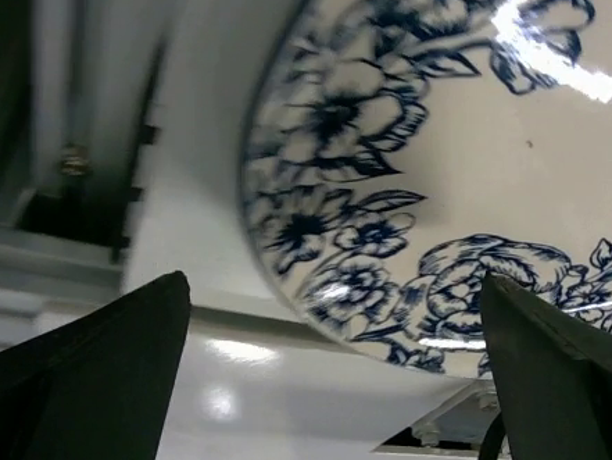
Seen from the camera, the spot at pixel 265,95 lies further off than the spot at pixel 68,445 by about 0.8 inches.
The depth of the spot at pixel 362,406 is 11.0 inches.
The distance of the spot at pixel 362,406 from the spot at pixel 68,445 is about 8.1 inches.
Weighing the spot at pixel 47,64 against the spot at pixel 515,299 for camera distance, the nearer is the spot at pixel 515,299.
